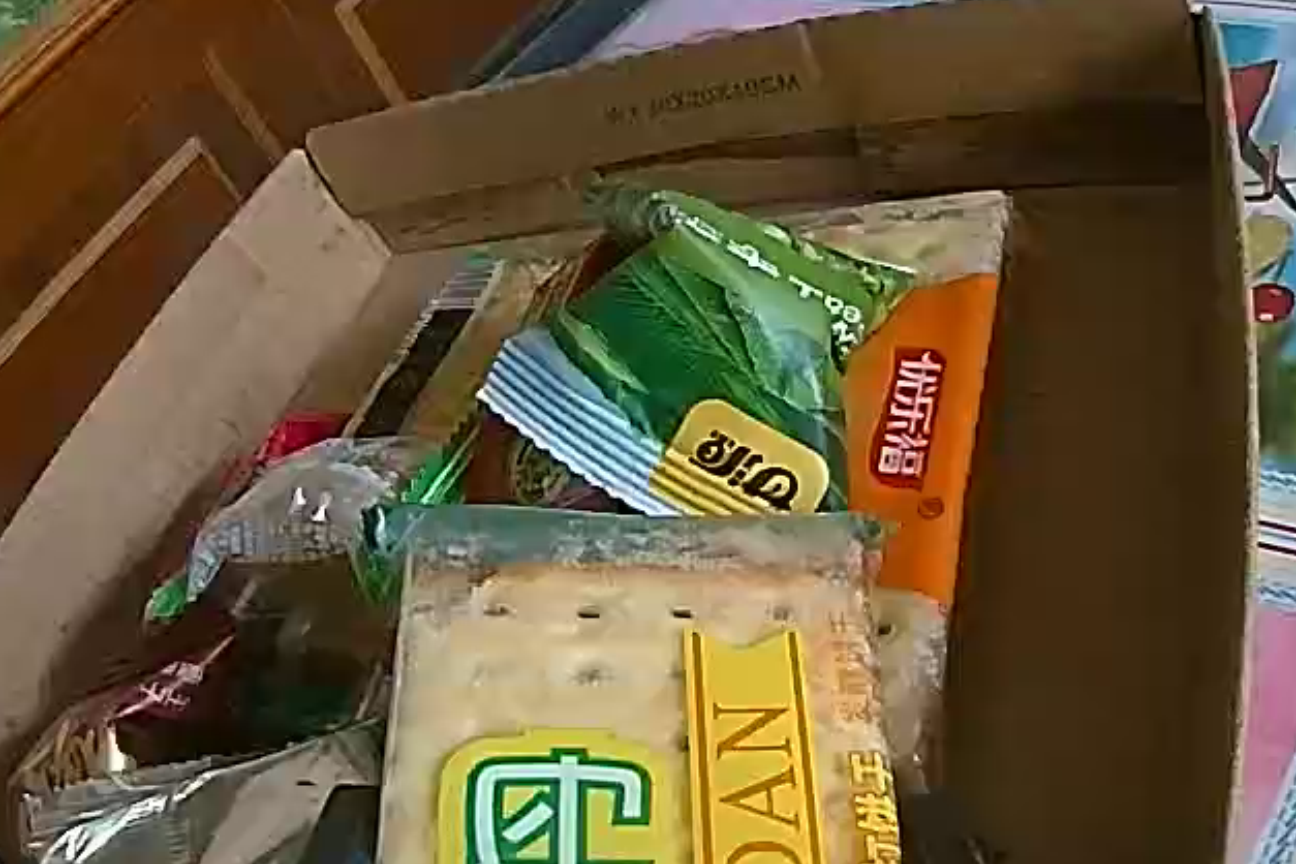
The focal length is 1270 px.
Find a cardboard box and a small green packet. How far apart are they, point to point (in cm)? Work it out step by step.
Cardboard box: pixel (1115, 488), depth: about 16.7 cm
Small green packet: pixel (689, 385), depth: about 15.2 cm
Offset in the image plane: about 6.1 cm
Depth offset = 16.7 - 15.2 = 1.5 cm
Total distance = sqrt(offset in the image plane^2 + depth offset^2) = sqrt(6.1^2 + 1.5^2) = 6.3 cm
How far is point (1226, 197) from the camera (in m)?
0.157
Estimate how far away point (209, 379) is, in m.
0.264
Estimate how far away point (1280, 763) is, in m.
0.139
